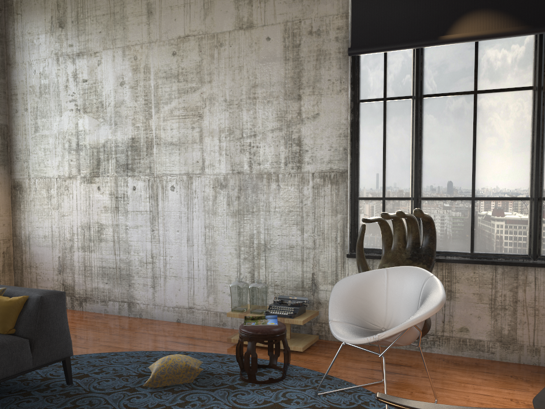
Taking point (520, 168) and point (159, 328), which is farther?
point (159, 328)

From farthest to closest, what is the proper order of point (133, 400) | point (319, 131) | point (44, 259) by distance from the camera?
1. point (44, 259)
2. point (319, 131)
3. point (133, 400)

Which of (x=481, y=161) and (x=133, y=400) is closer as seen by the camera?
(x=133, y=400)

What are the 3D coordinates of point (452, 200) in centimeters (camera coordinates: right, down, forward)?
(181, -4, 514)

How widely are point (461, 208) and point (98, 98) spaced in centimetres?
480

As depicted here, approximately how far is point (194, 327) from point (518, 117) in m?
4.25

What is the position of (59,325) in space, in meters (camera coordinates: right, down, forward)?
(-1.74, 0.99, 4.18)

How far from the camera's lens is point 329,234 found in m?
5.59

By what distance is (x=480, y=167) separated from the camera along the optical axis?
503cm

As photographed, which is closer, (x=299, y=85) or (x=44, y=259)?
(x=299, y=85)

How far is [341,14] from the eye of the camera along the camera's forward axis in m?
5.49

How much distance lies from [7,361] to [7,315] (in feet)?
1.23

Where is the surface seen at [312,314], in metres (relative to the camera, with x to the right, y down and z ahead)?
(0.42, 1.16, 5.36)

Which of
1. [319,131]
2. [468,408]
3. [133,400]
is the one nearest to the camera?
[468,408]

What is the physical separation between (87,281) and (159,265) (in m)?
1.27

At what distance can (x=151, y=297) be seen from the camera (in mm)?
6636

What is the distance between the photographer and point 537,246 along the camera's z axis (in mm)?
4798

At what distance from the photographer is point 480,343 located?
4.94 metres

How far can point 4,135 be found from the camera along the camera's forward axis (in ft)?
25.0

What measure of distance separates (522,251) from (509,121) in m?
1.25

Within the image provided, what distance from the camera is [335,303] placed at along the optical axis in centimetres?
411

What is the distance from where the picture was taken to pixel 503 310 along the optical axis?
4854 millimetres

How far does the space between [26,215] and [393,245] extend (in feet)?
17.9
